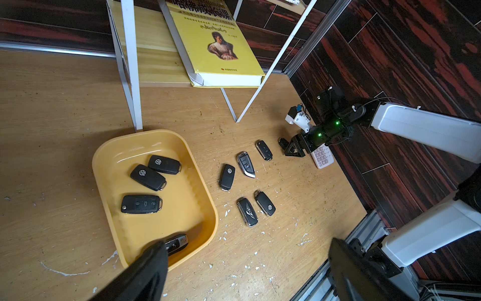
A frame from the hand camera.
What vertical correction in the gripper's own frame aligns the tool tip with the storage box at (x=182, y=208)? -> Down 19.0 centimetres
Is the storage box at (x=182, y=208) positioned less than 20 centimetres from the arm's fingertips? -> No
